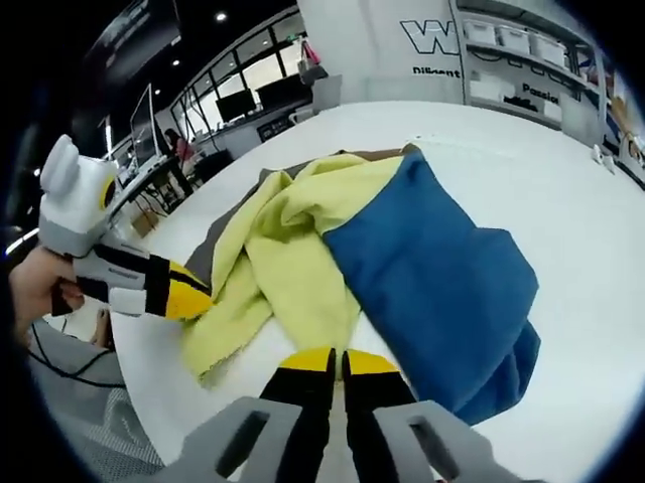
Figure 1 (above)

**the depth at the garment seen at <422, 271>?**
138 mm

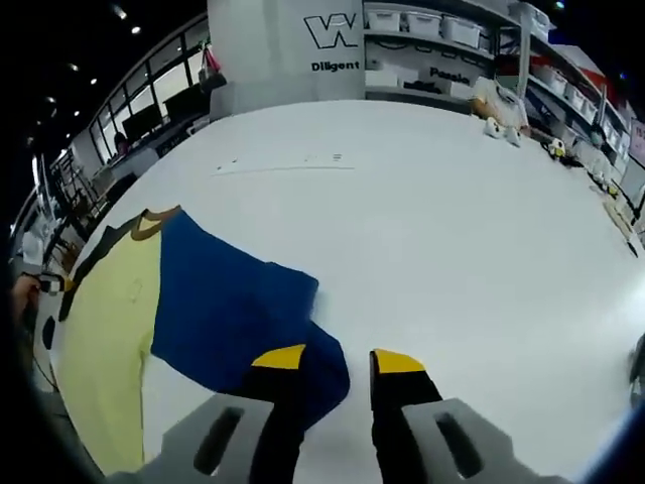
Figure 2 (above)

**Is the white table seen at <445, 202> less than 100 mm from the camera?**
no

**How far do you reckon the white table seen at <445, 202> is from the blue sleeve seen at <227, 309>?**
261 mm

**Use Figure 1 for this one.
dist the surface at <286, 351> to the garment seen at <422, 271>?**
108 mm

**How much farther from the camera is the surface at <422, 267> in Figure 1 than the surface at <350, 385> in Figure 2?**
21 mm

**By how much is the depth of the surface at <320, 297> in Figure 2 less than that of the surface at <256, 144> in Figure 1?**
1661 mm

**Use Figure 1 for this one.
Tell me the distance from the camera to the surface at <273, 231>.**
188 mm

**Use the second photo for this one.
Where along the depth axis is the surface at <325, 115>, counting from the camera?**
523 mm

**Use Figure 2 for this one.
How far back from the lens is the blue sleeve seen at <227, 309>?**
157 mm

